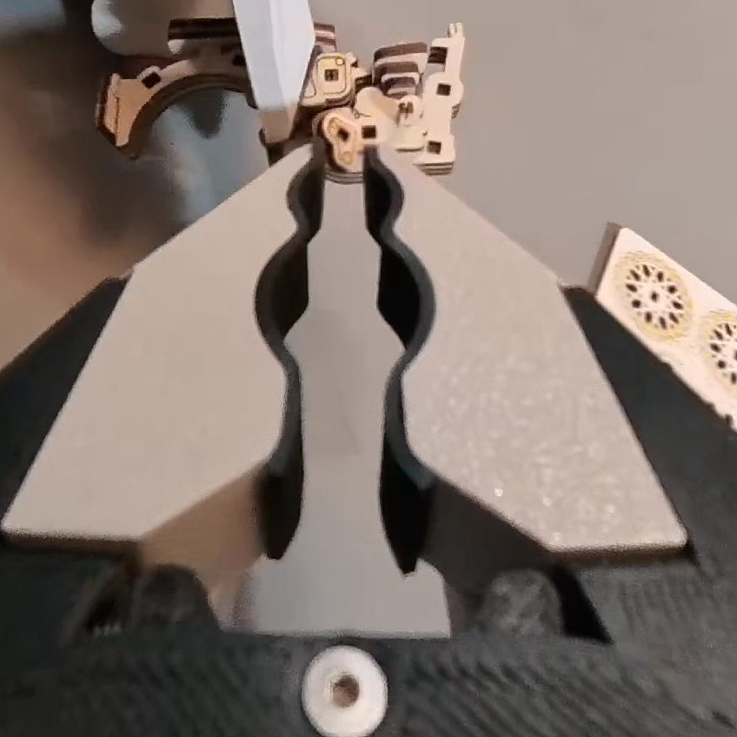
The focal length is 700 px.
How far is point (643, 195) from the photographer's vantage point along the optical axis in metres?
0.267

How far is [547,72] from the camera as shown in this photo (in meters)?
0.269

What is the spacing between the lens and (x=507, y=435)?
78 millimetres

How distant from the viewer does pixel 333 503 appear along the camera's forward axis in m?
0.190

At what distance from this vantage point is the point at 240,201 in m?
0.107

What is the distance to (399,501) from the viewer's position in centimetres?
8.1

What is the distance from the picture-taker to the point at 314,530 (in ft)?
0.613

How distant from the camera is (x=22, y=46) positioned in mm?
188

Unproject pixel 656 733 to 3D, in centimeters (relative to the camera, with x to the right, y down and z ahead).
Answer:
(2.0, 2.3, 5.6)

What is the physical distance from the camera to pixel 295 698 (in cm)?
5.6
